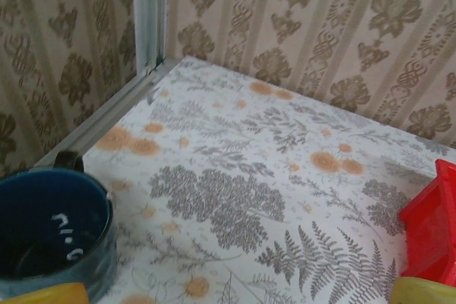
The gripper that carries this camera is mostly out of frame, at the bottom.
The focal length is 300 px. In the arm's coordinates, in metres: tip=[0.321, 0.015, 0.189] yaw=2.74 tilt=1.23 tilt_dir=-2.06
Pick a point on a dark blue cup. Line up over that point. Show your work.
Dark blue cup: pixel (43, 231)
Going straight down, the gripper lands: below the picture
Offset right in the picture: about -0.131 m
Offset up in the picture: about 0.103 m
Picture right, in the arm's axes = (cos(yaw), sin(yaw)) = (cos(2.74), sin(2.74)) = (-0.920, 0.391)
Picture up, in the arm's axes = (-sin(yaw), cos(yaw)) = (-0.391, -0.920)
Move = offset right * picture right + offset up * picture up = -0.131 * (-0.920, 0.391) + 0.103 * (-0.391, -0.920) = (0.080, -0.146) m
Target = tip + move = (0.321, 0.015) + (0.080, -0.146) = (0.401, -0.131) m
Length of the move = sqrt(0.080^2 + (-0.146)^2) = 0.166 m
Lined up to begin with (within 0.02 m)? 0.166 >= 0.02, so no
